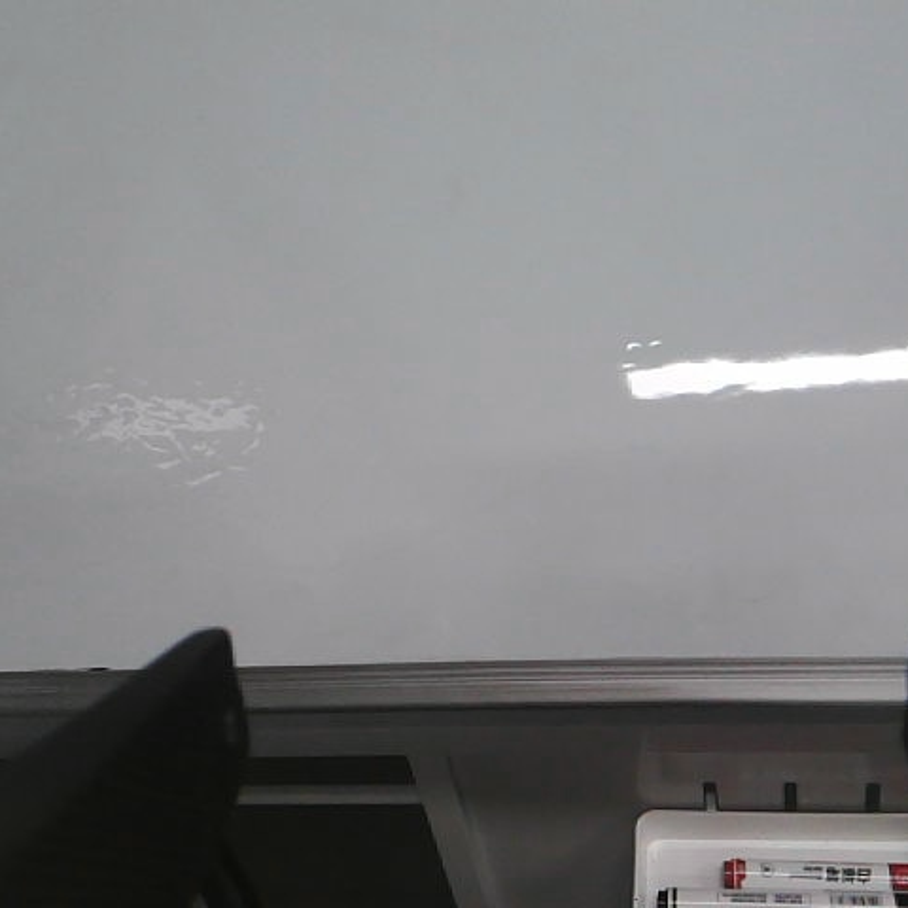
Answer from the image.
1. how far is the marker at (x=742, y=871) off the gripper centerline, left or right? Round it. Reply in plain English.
With respect to the gripper tips, the lateral displacement of the marker at (x=742, y=871) is 0.08 m to the right.
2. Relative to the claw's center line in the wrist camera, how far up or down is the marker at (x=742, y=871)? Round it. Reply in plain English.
Looking through the wrist camera, the vertical separation between the gripper's forward line and the marker at (x=742, y=871) is 0.29 m down.
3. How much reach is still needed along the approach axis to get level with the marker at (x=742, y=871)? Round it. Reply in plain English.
Along the gripper's pointing direction, the marker at (x=742, y=871) lies ahead of the fingertips by 0.25 m.
